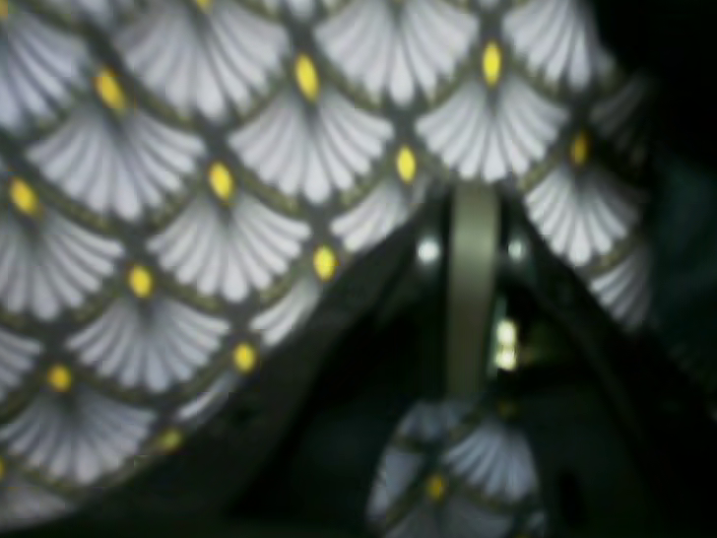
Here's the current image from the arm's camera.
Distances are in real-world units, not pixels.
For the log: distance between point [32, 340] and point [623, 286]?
Roughly 0.161 metres.
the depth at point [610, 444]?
That's 0.059 metres.
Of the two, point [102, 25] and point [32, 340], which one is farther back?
Point [32, 340] is the farther one.
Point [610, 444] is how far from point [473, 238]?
Close to 0.046 metres.
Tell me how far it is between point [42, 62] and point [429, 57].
That's roughly 0.093 metres.
